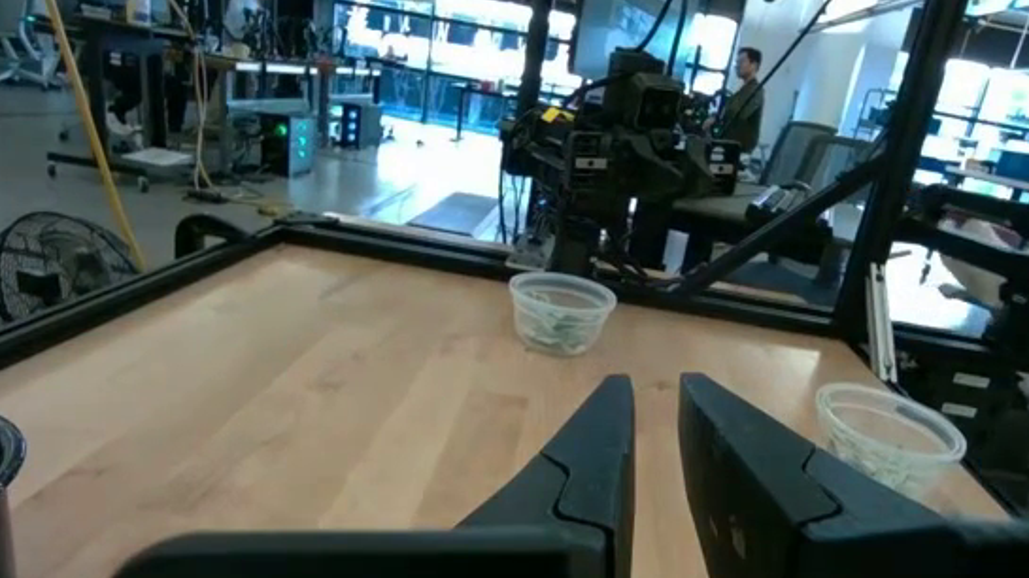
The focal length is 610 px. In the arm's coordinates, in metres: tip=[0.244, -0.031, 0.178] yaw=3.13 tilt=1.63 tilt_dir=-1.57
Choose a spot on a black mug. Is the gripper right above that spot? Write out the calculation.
Black mug: pixel (4, 439)
Where the gripper would land: below the picture
Gap right in the picture ≈ -0.211 m
Gap up in the picture ≈ 0.098 m
Picture right, in the arm's axes = (cos(yaw), sin(yaw)) = (cos(3.13), sin(3.13)) = (-1.000, 0.012)
Picture up, in the arm's axes = (-sin(yaw), cos(yaw)) = (-0.012, -1.000)
Move = gap right · picture right + gap up · picture up = -0.211 · (-1.000, 0.012) + 0.098 · (-0.012, -1.000) = (0.210, -0.101) m
Target = tip + move = (0.244, -0.031) + (0.210, -0.101) = (0.454, -0.132) m
Distance to move = √(0.210² + (-0.101)²) = 0.233 m
Lined up (within 0.02 m)? 0.233 ≥ 0.02, so no
